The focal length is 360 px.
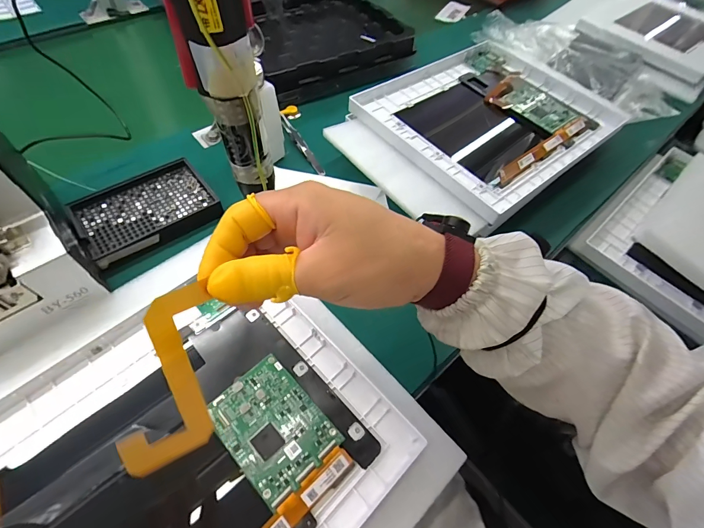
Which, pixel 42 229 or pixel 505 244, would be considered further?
pixel 42 229

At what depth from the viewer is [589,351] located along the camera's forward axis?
0.224 metres

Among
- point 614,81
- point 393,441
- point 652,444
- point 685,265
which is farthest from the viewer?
point 614,81

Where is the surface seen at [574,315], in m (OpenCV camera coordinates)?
(0.144, 0.033, 0.230)

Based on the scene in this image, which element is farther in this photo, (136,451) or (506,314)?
(506,314)

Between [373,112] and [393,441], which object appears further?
[373,112]

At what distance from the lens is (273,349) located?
1.065 ft

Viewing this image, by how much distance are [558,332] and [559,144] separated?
34.2 centimetres

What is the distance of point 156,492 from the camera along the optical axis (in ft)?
1.195

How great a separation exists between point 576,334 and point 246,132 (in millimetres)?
253

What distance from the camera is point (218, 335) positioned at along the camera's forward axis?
325 millimetres

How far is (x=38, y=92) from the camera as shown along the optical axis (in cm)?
64.0

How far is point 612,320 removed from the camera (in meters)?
0.239

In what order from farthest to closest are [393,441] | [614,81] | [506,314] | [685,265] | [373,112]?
[614,81]
[373,112]
[685,265]
[393,441]
[506,314]

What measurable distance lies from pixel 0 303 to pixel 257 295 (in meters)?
0.254

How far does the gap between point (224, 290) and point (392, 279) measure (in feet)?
0.272

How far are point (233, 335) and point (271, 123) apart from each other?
0.856 feet

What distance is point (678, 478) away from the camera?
207 millimetres

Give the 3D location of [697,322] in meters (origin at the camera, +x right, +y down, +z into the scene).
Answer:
(0.378, 0.065, 0.390)

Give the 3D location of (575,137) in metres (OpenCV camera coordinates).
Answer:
(0.298, -0.169, 0.476)

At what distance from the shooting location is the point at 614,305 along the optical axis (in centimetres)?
24.5

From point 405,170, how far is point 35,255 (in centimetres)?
37.4

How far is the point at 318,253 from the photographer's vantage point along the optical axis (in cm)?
17.6
